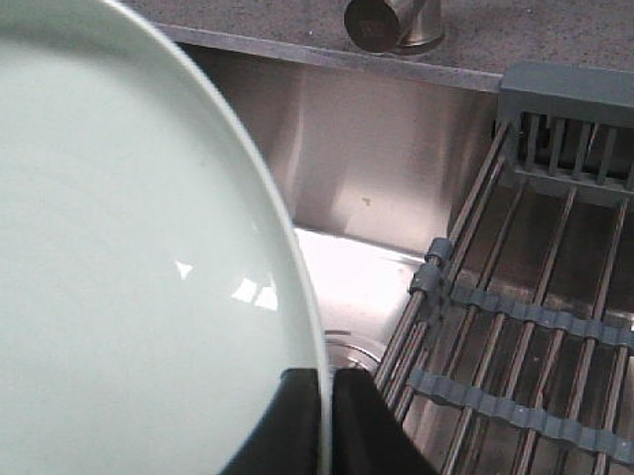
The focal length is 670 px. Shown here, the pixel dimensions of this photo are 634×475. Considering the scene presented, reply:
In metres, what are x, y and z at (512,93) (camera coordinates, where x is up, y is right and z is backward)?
(0.097, 0.131, -0.452)

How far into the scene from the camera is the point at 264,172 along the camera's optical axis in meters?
0.137

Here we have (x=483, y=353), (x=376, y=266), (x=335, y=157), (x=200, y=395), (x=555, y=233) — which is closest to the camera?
(x=200, y=395)

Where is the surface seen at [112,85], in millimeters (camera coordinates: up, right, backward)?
(34, -46, -152)

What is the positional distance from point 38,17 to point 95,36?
0.013 meters

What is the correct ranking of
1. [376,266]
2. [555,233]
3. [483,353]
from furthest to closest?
[376,266] → [555,233] → [483,353]

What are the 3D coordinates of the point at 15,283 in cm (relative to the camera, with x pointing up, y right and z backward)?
(-1.1, -6.8, -15.3)

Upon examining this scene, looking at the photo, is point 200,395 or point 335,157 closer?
point 200,395

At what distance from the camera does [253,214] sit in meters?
0.142

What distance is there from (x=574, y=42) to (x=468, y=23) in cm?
7.6

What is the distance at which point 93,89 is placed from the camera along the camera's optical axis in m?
0.153

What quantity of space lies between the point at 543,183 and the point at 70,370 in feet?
1.352

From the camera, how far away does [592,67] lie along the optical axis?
441 millimetres

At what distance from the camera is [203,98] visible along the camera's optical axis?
0.469ft

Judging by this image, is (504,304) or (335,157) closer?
(504,304)

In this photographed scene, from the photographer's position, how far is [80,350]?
0.480ft

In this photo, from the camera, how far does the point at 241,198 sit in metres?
0.143

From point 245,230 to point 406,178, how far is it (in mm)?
433

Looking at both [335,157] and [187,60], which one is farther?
[335,157]

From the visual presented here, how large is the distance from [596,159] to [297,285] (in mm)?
397

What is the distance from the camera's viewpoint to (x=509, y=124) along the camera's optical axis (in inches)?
18.44

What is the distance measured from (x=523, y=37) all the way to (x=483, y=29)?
0.100 ft

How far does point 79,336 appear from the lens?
5.78 inches
